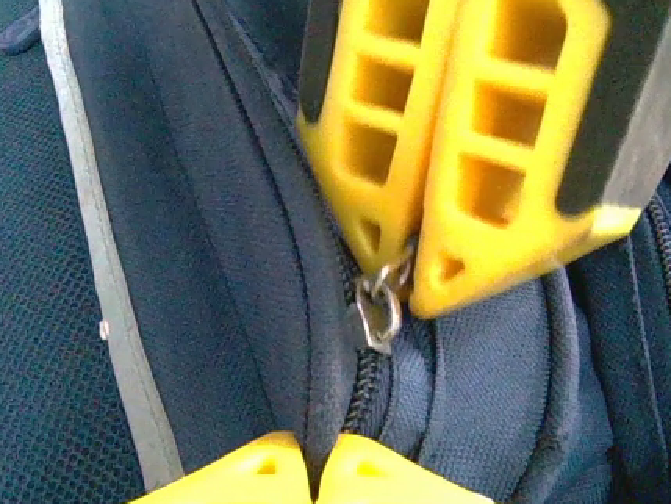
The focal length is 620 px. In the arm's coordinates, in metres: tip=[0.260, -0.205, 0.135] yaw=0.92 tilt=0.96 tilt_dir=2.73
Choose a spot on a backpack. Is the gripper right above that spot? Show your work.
Backpack: pixel (88, 270)
Where the gripper would land: (337, 481)
Offset right in the picture ≈ -0.060 m
Offset up in the picture ≈ 0.049 m
Picture right, in the arm's axes = (cos(yaw), sin(yaw)) = (cos(0.92), sin(0.92)) = (0.606, 0.796)
Picture up, in the arm's axes = (-sin(yaw), cos(yaw)) = (-0.796, 0.606)
Move = offset right × picture right + offset up × picture up = -0.060 × (0.606, 0.796) + 0.049 × (-0.796, 0.606) = (-0.075, -0.018) m
New position = tip + move = (0.260, -0.205) + (-0.075, -0.018) = (0.185, -0.223) m
Length of the move = √((-0.075)² + (-0.018)²) = 0.077 m
Lined up (within 0.02 m)? 0.077 ≥ 0.02, so no
